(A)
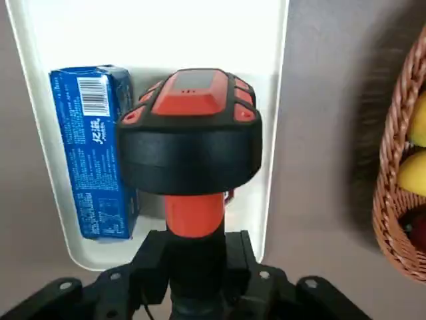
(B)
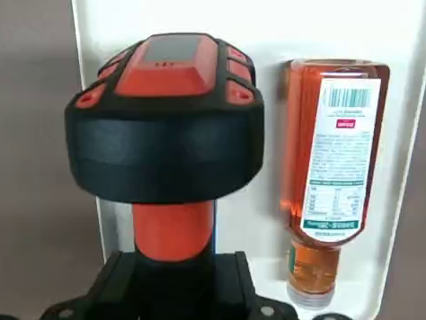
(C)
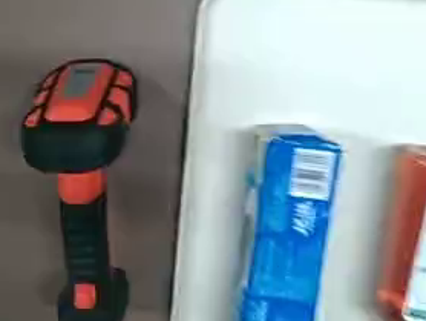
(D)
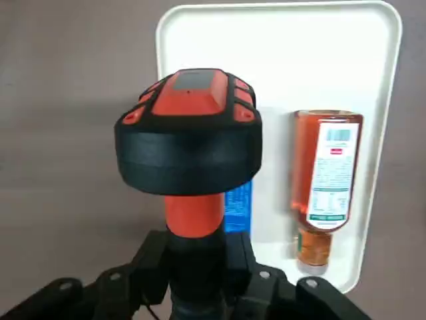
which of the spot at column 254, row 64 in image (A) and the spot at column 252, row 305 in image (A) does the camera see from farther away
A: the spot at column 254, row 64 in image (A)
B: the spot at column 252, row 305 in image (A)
A
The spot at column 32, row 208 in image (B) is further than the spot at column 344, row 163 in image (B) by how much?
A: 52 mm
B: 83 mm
B
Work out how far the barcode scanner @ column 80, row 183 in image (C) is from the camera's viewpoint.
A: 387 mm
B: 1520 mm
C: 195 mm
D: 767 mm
A
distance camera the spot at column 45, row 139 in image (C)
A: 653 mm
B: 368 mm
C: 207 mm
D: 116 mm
B
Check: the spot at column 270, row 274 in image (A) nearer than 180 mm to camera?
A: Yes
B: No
A
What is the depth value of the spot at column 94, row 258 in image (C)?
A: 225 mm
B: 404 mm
B
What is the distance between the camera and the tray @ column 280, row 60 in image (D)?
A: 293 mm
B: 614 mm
A
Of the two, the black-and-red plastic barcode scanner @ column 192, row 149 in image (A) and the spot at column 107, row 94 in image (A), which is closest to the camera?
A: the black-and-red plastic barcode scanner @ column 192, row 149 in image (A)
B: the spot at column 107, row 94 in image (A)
A
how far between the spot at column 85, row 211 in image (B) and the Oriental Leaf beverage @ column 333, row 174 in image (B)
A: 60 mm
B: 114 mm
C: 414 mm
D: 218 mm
D
